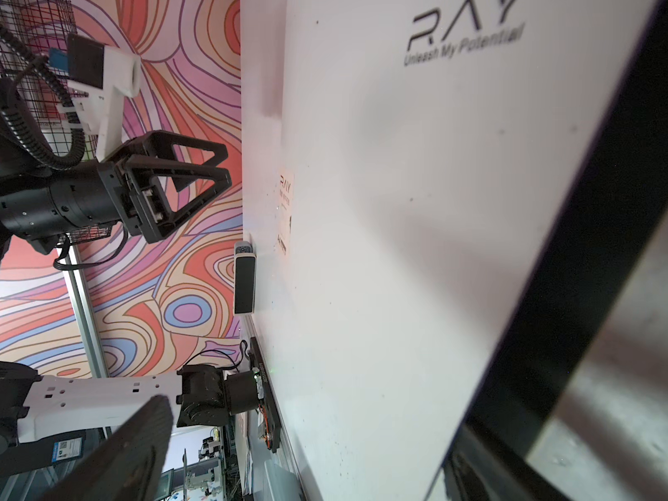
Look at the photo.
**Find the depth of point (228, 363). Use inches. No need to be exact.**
33 in.

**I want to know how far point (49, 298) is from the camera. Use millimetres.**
556 mm.

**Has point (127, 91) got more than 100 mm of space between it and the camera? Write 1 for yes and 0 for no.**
1

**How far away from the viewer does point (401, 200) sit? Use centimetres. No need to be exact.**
12 cm.

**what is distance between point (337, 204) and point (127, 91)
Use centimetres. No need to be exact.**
20 cm.

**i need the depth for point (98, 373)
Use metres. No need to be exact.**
0.64 m.

